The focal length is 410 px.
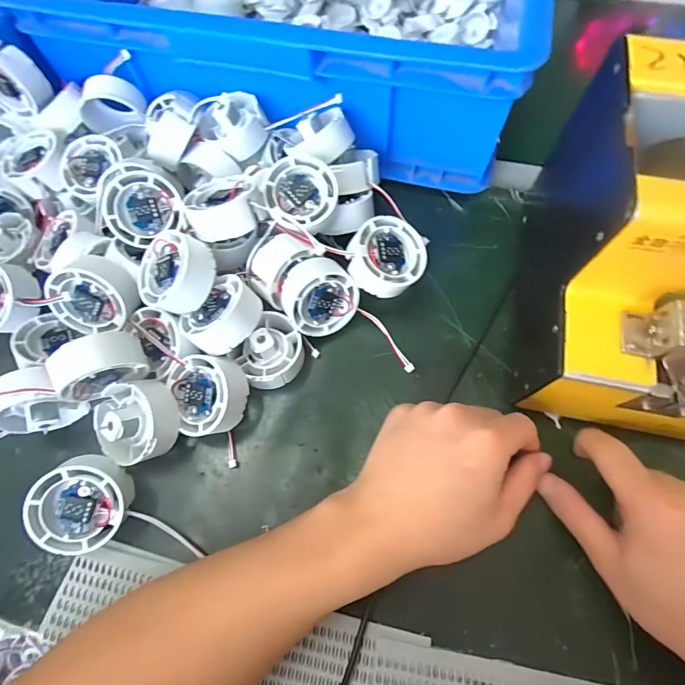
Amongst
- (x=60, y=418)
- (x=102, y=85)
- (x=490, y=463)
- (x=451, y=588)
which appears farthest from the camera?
(x=102, y=85)

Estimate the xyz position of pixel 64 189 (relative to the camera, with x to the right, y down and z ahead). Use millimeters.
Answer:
(-232, -128, 340)

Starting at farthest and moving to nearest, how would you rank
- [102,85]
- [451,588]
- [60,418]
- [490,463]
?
[102,85] > [60,418] > [451,588] > [490,463]

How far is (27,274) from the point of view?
0.324m

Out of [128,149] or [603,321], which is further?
[128,149]

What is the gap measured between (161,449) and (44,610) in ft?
0.377

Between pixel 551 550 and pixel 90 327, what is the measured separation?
0.348m

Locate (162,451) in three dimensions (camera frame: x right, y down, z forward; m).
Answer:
(-0.119, 0.072, 0.271)

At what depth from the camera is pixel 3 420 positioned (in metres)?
0.269

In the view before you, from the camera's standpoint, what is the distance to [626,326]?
22.8 centimetres

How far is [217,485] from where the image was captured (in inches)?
10.92

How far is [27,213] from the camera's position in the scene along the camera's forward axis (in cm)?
36.4

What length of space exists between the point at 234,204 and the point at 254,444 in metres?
0.166

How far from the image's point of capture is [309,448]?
28.4cm

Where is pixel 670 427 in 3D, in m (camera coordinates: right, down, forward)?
(0.213, 0.056, 0.266)

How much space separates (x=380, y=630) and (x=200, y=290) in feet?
0.785

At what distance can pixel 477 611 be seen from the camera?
24.4 centimetres

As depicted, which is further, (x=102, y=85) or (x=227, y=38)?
(x=102, y=85)

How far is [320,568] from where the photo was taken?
0.203m

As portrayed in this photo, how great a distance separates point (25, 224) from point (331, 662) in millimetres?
415

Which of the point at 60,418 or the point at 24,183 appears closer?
the point at 60,418

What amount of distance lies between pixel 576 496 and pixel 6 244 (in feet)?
1.551

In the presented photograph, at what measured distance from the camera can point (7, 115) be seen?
36.5 centimetres
